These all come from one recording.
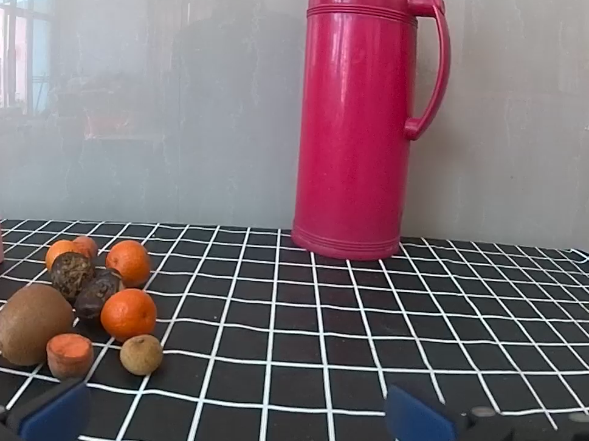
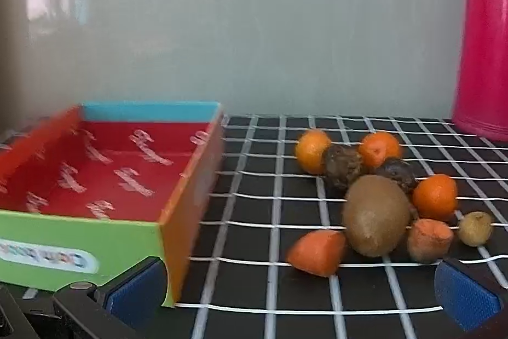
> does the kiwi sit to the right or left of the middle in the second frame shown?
right
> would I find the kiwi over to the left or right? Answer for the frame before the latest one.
left
